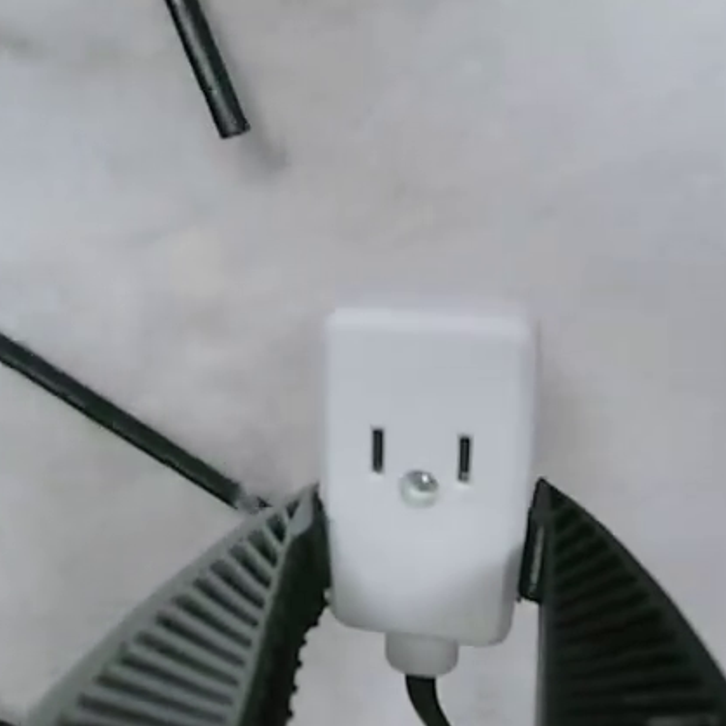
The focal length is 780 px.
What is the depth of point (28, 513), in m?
0.184
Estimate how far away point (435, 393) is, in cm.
10.4
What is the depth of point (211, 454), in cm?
17.5
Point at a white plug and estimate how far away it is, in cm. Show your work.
Pixel: (431, 389)
Endpoints: (322, 489), (528, 495)
Size in pixels = sqrt((528 - 322)**2 + (495 - 489)**2) = 206 px
True size ~ 2.9 cm
Depth = focal length * true size / size in pixels = 780 * 2.9 / 206 = 11.0 cm
